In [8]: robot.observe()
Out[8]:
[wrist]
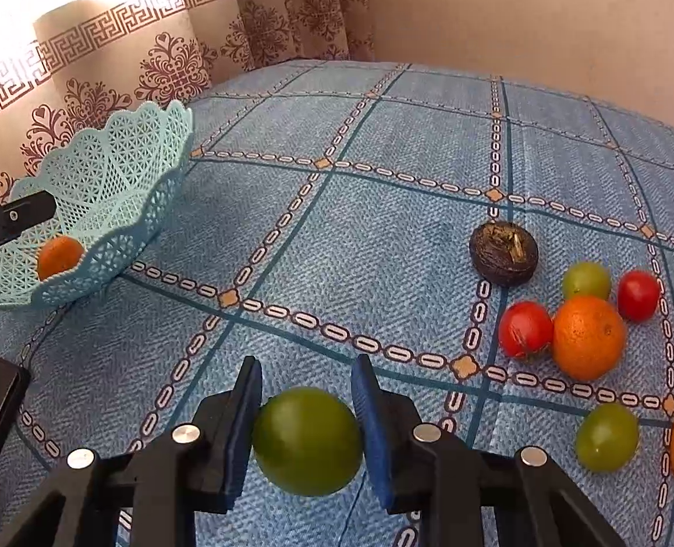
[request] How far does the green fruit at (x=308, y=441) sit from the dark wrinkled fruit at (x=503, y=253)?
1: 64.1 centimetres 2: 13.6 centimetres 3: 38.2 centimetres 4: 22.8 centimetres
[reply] 2
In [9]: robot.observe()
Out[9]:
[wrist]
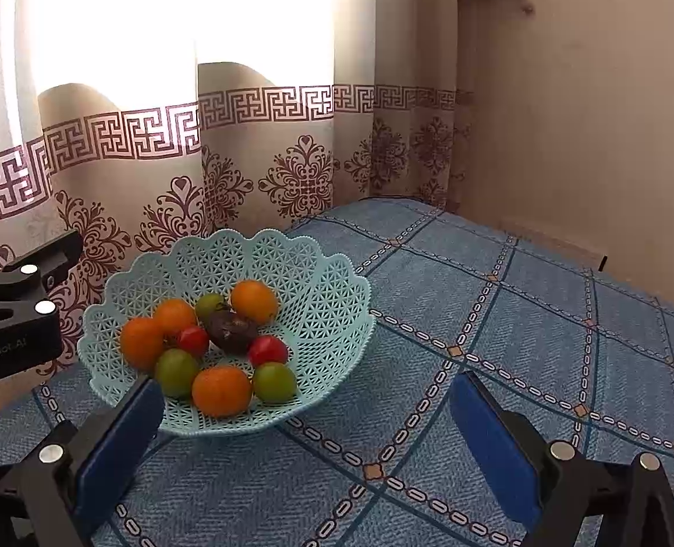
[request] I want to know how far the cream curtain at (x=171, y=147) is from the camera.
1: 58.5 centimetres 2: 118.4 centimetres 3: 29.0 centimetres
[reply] 3
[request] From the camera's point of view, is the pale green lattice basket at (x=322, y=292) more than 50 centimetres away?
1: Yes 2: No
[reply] 2
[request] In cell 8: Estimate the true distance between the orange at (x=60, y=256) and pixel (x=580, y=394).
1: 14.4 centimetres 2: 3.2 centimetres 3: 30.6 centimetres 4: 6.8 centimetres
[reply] 3
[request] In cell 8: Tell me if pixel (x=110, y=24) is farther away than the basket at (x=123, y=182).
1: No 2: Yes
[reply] 2
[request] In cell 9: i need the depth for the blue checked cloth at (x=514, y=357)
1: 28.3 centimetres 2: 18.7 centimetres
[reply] 1
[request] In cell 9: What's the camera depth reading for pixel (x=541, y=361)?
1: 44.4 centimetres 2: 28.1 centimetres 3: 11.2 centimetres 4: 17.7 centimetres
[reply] 2
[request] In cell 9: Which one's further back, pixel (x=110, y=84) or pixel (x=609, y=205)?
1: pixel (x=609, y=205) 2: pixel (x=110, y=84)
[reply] 1
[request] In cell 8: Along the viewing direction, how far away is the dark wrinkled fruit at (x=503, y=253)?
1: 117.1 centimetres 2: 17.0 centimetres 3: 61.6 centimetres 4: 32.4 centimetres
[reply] 2
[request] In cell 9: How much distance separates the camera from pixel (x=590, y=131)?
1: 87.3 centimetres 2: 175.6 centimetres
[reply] 1
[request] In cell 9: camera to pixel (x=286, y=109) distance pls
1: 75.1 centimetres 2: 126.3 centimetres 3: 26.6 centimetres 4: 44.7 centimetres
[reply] 4
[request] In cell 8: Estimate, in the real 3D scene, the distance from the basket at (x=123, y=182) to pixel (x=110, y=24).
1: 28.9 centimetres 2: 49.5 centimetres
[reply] 1
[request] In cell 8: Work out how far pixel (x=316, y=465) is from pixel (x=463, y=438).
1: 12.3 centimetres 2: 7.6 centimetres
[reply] 2
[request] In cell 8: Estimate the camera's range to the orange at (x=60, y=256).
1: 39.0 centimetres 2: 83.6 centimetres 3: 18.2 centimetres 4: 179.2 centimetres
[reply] 3
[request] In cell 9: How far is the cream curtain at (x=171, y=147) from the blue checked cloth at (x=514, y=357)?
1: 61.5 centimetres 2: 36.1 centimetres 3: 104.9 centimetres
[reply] 2
